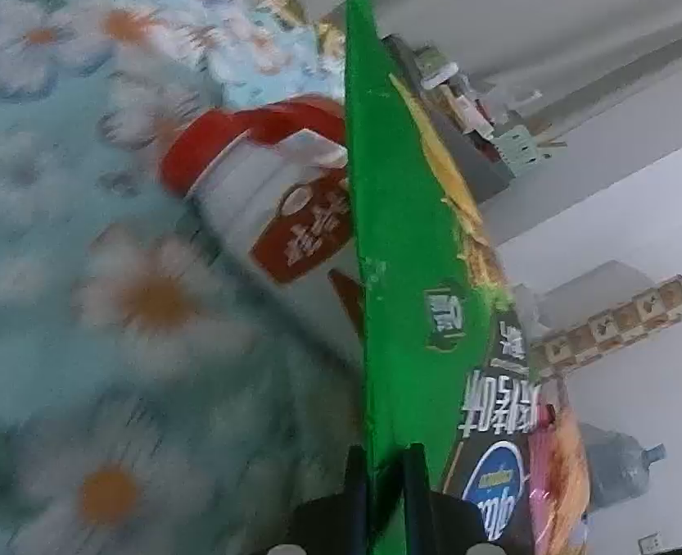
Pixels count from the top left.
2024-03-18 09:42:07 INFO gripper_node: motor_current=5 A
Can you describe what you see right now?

I see a green package close to my gripper, with a white bottle with a red cap lying on a blue-green flowered surface and a room with white walls in the background.

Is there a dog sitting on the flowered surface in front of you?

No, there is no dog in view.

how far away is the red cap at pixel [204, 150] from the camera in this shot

20 cm.

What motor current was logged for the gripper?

The logged motor current was 5 A.

